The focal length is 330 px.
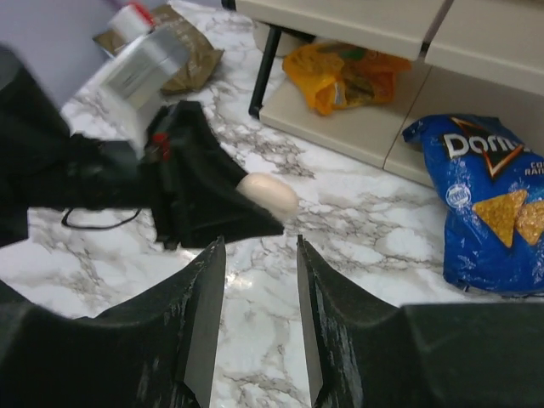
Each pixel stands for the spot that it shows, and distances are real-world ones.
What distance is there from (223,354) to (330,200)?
0.27 metres

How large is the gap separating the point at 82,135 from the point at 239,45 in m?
0.56

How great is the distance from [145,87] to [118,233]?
0.40 metres

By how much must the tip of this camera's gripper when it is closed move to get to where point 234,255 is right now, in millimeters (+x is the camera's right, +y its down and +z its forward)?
(-54, 55, 351)

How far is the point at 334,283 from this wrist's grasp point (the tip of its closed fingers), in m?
0.06

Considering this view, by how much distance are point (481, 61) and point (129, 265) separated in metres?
0.52

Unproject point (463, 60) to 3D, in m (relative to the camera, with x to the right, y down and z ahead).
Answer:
(0.186, -0.142, 0.324)

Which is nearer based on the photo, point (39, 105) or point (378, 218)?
point (39, 105)

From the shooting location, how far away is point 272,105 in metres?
0.59

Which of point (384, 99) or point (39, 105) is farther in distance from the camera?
point (384, 99)

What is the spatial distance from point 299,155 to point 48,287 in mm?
449

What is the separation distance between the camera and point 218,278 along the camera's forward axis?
131mm

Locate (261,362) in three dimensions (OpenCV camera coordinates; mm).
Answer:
(-17, 203, 430)

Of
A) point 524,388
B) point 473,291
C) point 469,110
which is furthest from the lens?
point 469,110

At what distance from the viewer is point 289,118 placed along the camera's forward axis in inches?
22.47

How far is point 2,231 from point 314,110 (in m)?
0.46

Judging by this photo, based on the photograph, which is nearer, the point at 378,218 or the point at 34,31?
the point at 378,218

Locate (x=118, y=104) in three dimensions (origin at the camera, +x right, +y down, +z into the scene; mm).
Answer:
(-94, -61, 200)

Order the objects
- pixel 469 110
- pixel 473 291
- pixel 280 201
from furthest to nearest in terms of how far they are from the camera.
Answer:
pixel 469 110
pixel 473 291
pixel 280 201

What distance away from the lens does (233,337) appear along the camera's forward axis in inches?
17.63

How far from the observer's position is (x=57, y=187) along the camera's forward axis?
0.25m

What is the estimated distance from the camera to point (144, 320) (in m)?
0.07

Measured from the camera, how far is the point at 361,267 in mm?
470

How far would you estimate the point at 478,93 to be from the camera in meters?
0.55

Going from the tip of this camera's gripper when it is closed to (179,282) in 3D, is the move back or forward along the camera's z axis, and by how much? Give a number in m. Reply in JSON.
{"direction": "back", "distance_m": 0.051}

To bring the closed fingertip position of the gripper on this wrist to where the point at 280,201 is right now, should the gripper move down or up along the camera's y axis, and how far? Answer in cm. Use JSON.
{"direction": "up", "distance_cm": 2.3}

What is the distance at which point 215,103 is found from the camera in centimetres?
64.5
